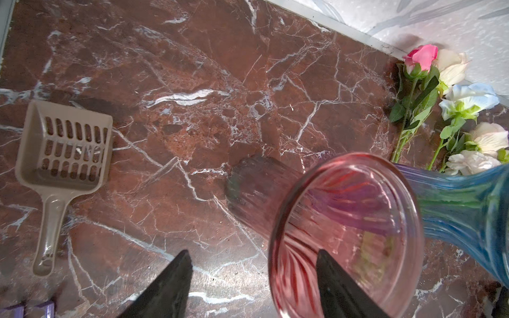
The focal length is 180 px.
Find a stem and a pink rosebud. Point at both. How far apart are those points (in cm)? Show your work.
Stem: at (441, 146), depth ≈ 39.4 cm
Pink rosebud: at (423, 54), depth ≈ 34.4 cm
Difference in the image plane ≈ 18.5 cm
Depth difference = 39.4 - 34.4 = 5.0 cm
Total distance = √(difference in the image plane² + depth difference²) = √(18.5² + 5.0²) = 19.2 cm
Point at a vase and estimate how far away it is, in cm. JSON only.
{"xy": [464, 203], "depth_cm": 15.2}
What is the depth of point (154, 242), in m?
0.266
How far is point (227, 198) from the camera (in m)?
0.292
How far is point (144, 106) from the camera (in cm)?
26.3
